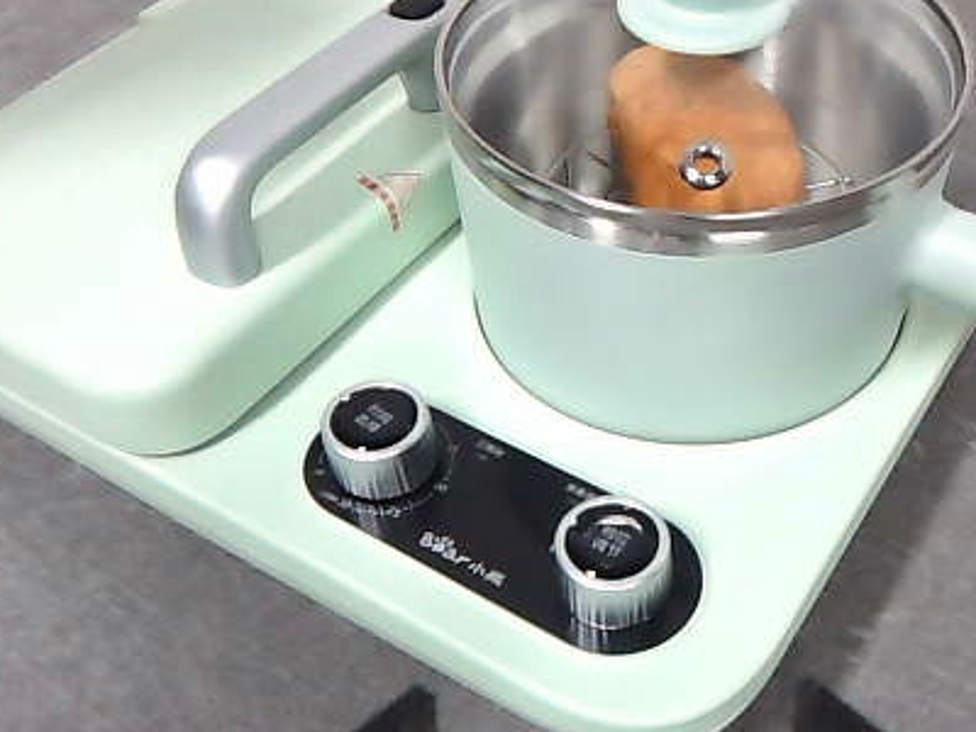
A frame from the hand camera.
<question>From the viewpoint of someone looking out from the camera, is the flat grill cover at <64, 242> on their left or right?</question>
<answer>Left.</answer>
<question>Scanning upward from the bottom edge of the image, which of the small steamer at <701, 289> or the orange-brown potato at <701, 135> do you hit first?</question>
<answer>The small steamer.</answer>
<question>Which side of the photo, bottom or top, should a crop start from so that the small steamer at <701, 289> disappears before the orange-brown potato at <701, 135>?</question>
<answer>Bottom.</answer>
